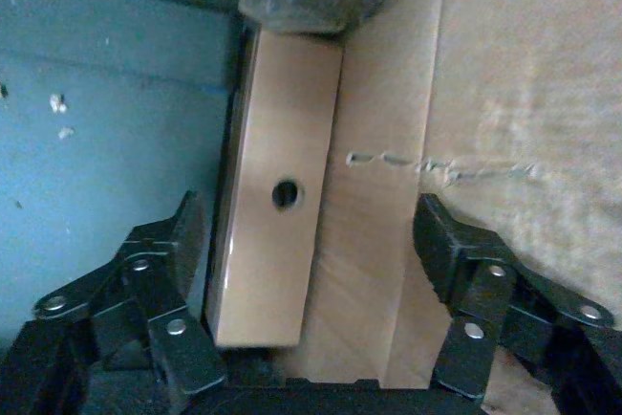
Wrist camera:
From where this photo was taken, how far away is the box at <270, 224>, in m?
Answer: 0.220 m from the camera.
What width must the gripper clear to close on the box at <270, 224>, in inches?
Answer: Best guess: 2.0 in.
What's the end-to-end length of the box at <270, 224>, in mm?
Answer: Roughly 165 mm at its longest.
